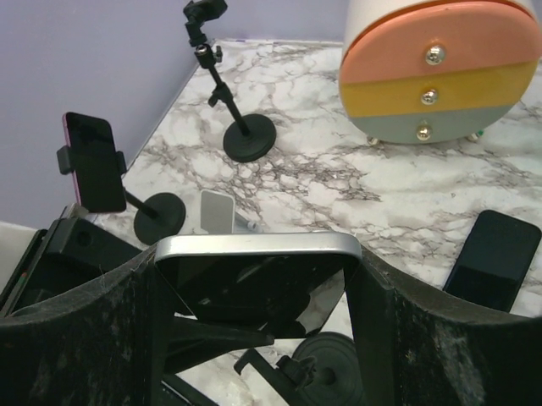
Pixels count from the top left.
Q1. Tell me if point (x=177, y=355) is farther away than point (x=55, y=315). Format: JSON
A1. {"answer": true}

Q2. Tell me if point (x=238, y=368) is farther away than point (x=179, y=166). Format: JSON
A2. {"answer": false}

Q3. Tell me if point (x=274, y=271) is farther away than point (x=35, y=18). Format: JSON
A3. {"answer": false}

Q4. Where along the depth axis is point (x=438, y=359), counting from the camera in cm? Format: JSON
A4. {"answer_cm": 6.0}

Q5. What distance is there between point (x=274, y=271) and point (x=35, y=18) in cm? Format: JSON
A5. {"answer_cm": 71.6}

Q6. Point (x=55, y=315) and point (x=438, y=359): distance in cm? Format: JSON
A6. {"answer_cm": 7.5}

